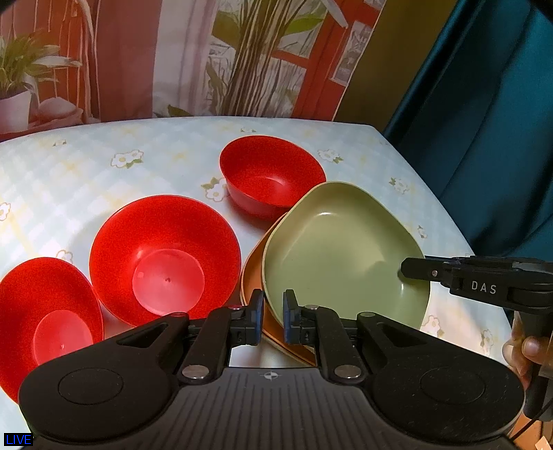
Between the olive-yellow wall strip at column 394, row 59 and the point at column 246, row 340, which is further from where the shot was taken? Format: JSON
{"result": "olive-yellow wall strip at column 394, row 59"}
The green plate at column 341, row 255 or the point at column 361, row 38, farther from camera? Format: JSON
{"result": "point at column 361, row 38"}
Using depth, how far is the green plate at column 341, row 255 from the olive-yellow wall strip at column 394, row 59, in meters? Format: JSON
{"result_m": 0.506}
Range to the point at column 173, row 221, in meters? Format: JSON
{"result_m": 0.201}
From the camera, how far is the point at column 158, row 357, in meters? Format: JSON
{"result_m": 0.064}
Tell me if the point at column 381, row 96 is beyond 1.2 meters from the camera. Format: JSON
{"result": false}
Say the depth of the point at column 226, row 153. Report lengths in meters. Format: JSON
{"result_m": 0.263}
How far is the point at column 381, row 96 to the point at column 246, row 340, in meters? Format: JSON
{"result_m": 0.618}
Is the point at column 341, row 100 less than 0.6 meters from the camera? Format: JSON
{"result": true}
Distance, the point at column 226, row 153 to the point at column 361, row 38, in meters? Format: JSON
{"result_m": 0.365}
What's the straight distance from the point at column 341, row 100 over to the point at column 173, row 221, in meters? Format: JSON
{"result_m": 0.444}
